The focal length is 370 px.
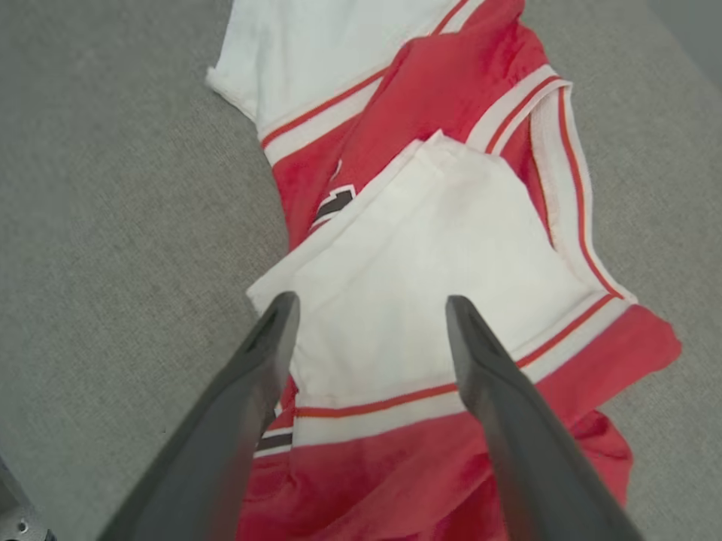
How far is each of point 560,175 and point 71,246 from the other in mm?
244

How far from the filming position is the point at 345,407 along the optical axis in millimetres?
144

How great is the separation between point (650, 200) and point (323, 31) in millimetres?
205

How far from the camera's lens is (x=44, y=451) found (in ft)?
0.566

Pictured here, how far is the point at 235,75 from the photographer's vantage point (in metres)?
0.181

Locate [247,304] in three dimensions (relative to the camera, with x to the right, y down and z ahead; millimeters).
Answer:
(-55, 17, 178)

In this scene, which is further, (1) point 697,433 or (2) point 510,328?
(1) point 697,433

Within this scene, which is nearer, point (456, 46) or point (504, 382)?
point (504, 382)

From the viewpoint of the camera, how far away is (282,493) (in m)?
0.127

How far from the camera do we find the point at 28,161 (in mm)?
181

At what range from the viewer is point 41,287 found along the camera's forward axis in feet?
0.581

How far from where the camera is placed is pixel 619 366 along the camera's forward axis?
0.159 m

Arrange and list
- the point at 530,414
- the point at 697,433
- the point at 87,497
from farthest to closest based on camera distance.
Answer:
the point at 697,433, the point at 87,497, the point at 530,414

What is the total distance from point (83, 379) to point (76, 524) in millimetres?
70

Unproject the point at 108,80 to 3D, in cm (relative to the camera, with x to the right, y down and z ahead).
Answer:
(-13.1, -9.9, 18.5)

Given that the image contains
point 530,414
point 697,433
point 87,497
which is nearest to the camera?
point 530,414

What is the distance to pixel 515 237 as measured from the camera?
174 millimetres

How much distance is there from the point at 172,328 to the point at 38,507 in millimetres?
110

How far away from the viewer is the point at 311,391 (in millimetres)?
141

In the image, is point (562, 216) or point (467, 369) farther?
point (562, 216)

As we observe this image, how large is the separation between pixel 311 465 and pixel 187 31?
0.715ft

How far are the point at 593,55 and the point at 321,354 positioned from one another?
0.788 ft

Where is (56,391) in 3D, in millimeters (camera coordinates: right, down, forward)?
(-149, 59, 174)
